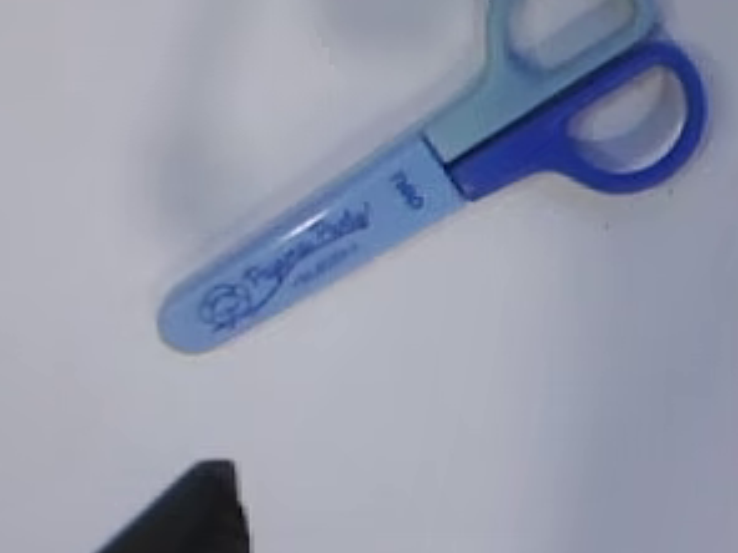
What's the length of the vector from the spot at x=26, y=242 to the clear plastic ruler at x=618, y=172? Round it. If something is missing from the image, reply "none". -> none
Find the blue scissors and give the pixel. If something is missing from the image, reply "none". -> x=437, y=170
